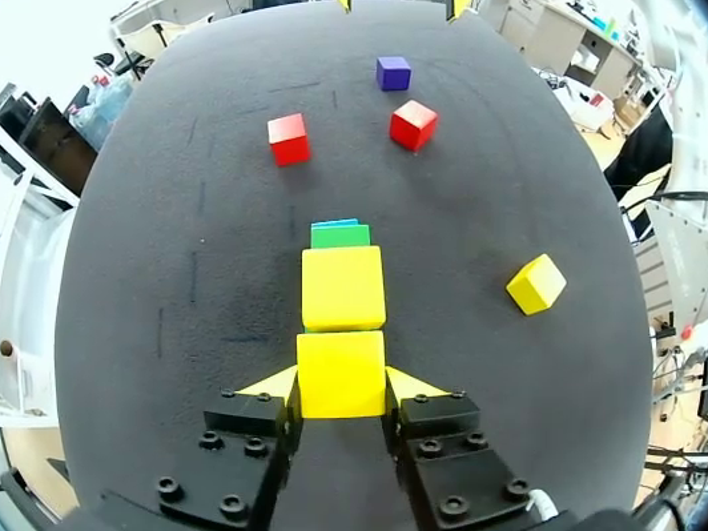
What's the camera's distance to pixel column 129, row 113, in cm?
27.9 cm

Compare the depth of pixel column 234, row 386 and pixel column 284, row 120; which is closer to the camera?
pixel column 234, row 386

Between pixel column 177, row 381 and pixel column 221, row 242, which is at greater depth?
pixel column 221, row 242

Give me the depth of pixel column 222, row 336. Give it in cm.
18.2 cm

Give me the range from the camera to pixel column 268, row 314. Give it in cm.
18.8 cm

